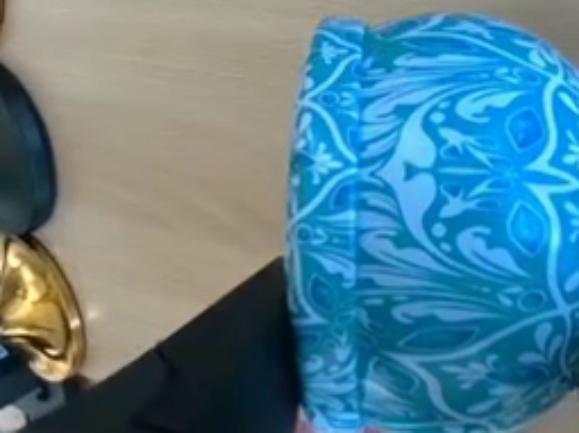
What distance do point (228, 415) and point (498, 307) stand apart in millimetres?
34

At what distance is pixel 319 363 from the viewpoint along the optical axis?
89 mm

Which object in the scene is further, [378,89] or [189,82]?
[189,82]

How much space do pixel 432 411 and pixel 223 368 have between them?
32 mm

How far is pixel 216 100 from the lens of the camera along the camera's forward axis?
201 mm

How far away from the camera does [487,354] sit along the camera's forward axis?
0.086 m

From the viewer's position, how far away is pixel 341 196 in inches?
3.36

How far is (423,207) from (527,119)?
0.017m

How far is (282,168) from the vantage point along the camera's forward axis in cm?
19.2

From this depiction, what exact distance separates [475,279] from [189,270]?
0.163 metres

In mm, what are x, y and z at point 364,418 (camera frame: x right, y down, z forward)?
(10, 25, 94)

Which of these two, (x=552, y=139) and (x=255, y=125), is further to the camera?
(x=255, y=125)

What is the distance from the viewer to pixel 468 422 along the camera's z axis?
0.093 metres

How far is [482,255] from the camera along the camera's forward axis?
8.3cm

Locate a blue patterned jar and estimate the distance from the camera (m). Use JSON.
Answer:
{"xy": [448, 216], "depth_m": 0.084}

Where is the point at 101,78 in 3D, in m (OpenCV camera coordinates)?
(-0.058, -0.044, 0.236)

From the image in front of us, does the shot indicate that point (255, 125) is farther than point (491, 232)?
Yes

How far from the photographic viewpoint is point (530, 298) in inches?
3.26
